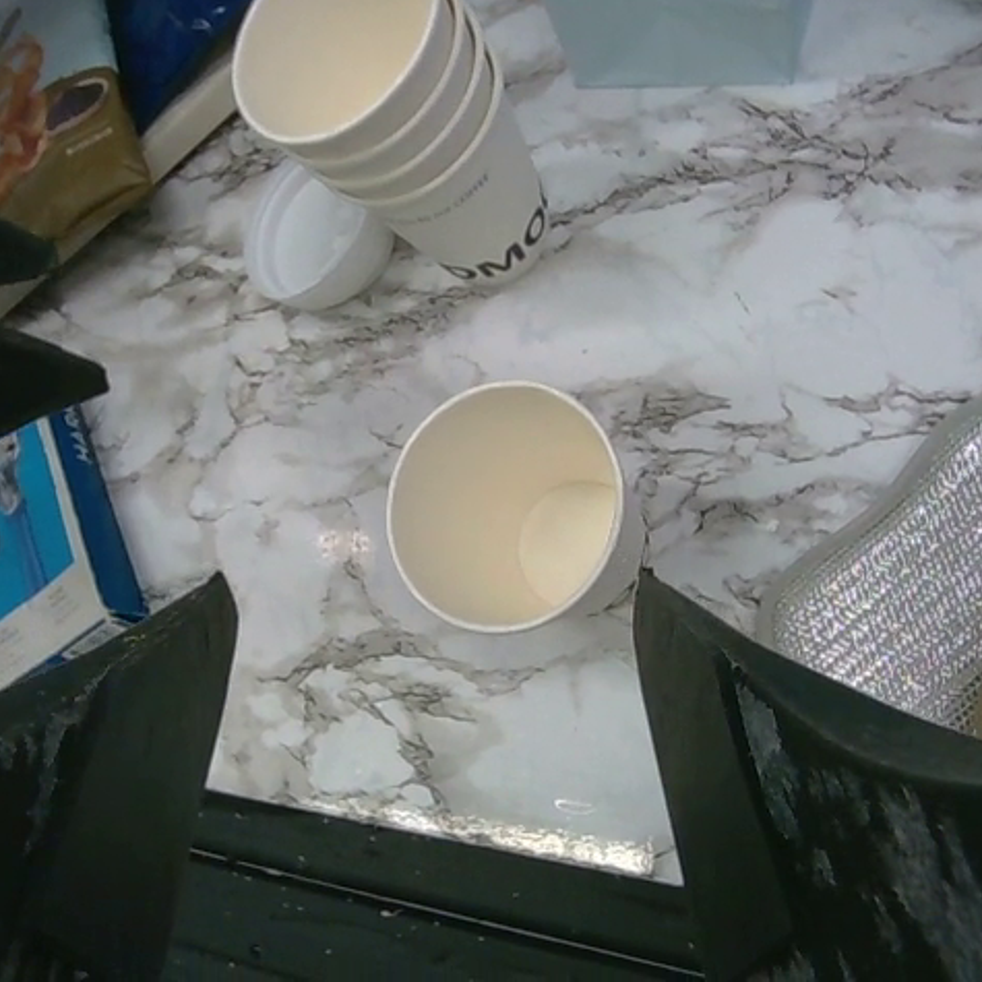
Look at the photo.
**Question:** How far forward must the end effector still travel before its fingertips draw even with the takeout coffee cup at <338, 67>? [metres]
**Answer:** The fingertips would draw even with the takeout coffee cup at <338, 67> after a forward move of 0.262 metres.

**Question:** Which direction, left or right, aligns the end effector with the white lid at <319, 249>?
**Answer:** The lateral correction needed for the white lid at <319, 249> is to the left.

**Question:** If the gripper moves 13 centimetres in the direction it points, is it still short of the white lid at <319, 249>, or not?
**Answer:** Yes.

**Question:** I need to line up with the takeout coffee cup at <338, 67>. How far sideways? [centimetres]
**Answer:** Laterally, the takeout coffee cup at <338, 67> lies away from the gripper tips by 4.3 centimetres to the left.

